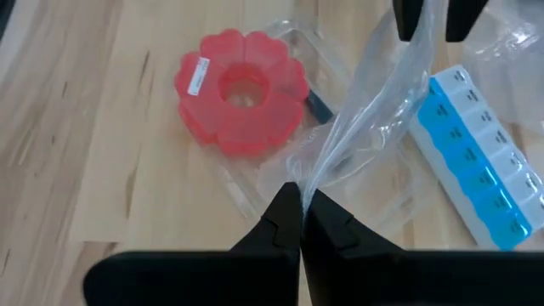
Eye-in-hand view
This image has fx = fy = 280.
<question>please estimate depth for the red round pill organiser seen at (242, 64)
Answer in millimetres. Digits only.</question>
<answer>263</answer>
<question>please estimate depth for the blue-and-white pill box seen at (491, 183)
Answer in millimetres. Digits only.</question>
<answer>278</answer>
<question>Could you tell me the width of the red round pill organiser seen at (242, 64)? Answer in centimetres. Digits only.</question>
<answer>12.2</answer>
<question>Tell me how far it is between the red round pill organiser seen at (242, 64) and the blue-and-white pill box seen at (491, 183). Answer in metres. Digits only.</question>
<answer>0.278</answer>
